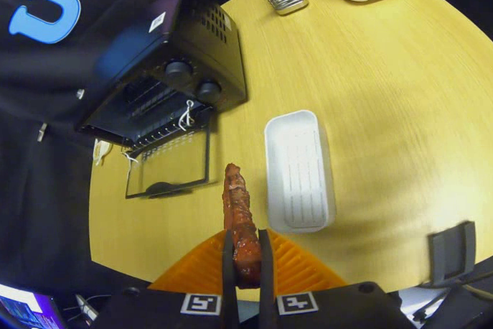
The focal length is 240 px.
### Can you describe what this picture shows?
An orange and black gripper is holding a long reddish-brown item above a light wooden table, where an open black toaster oven stands near an empty white tray.

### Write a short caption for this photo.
A gripper holds a reddish-brown food-like item over a wooden table with a toaster oven and a white tray.

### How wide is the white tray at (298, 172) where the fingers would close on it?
0.079 m

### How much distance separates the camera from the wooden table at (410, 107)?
0.252 m

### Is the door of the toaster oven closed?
No, the toaster oven's door is open.

